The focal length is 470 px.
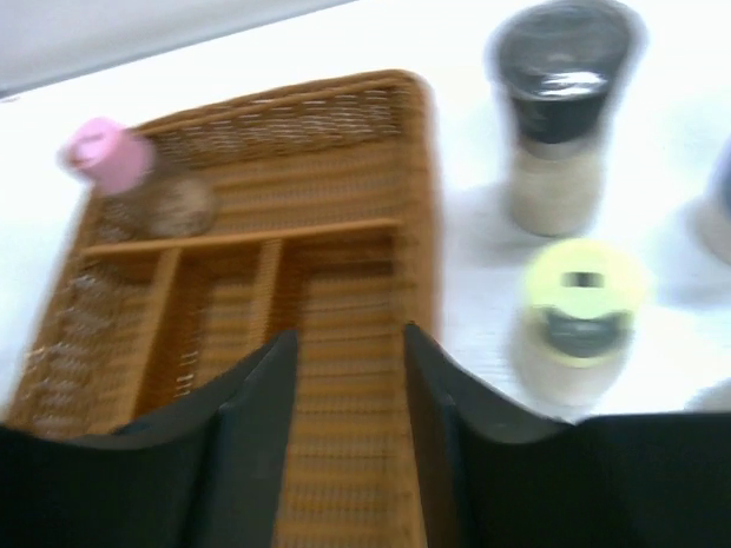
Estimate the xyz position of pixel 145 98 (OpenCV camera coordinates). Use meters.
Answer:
(-0.252, -0.202, 0.529)

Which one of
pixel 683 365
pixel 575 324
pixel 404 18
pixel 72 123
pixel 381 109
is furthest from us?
pixel 72 123

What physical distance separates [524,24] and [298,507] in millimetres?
290

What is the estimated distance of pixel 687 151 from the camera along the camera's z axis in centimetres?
30.1

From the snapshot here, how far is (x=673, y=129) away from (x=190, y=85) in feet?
1.512

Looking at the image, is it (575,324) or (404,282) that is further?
(404,282)

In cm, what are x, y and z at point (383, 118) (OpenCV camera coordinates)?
(1.4, -11.9, 35.5)

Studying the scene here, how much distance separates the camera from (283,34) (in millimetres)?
493

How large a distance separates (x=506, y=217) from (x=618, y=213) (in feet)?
0.230

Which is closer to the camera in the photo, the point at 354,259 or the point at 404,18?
the point at 354,259

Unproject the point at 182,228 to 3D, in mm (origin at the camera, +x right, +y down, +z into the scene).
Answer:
(-152, -38, 383)

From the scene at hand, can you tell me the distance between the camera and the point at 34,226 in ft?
1.633

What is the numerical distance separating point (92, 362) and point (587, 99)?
383 mm

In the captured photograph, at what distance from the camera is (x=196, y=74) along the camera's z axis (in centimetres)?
51.4

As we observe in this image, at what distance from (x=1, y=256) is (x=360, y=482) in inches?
18.51

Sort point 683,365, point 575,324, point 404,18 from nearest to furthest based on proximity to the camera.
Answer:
point 575,324, point 683,365, point 404,18

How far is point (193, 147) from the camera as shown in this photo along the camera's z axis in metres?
0.408

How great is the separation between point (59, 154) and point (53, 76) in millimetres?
189

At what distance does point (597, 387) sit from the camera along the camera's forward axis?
23.8 centimetres

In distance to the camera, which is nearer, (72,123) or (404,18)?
(404,18)

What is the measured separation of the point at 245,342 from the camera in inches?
13.39

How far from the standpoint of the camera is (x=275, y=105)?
1.184 ft

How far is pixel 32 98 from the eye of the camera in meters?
0.619
